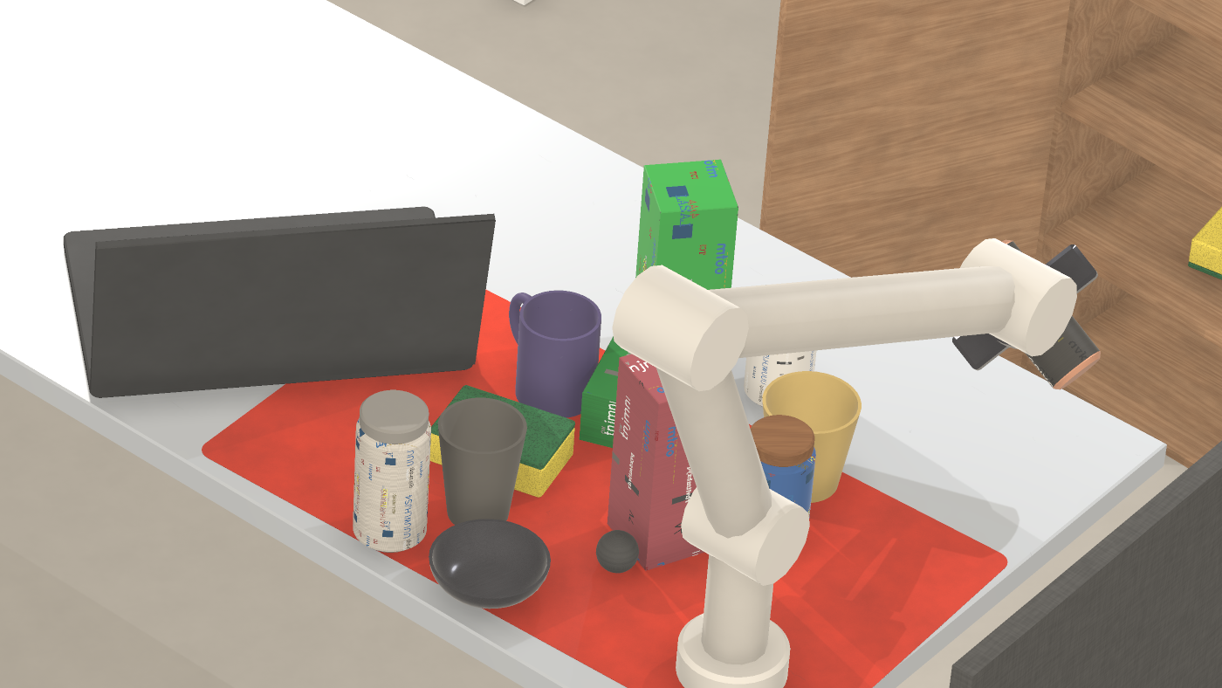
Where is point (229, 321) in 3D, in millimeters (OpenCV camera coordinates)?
(-339, -20, 4549)

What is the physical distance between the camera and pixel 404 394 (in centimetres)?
441.9

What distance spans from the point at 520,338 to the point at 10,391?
1.17 metres

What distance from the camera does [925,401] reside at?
467.5 cm

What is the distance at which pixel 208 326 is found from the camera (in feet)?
14.93

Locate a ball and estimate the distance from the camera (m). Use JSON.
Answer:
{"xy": [617, 551], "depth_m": 4.436}

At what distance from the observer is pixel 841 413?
455.4 centimetres

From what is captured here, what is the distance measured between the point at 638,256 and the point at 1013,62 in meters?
0.91

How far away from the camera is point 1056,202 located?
5.61 meters

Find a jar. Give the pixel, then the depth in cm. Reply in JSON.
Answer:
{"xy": [392, 471], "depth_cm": 440.1}

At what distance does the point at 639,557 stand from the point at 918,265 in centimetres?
118.4

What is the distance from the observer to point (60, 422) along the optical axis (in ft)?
18.30

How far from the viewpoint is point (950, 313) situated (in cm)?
419.9

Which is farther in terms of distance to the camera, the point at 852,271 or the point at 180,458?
the point at 852,271

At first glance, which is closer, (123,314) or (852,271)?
(123,314)

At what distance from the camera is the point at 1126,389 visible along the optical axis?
571.0 cm

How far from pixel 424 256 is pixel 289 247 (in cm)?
12.5

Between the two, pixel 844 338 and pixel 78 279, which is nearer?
pixel 844 338

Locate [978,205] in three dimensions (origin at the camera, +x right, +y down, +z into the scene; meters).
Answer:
(0.400, -0.151, 5.562)
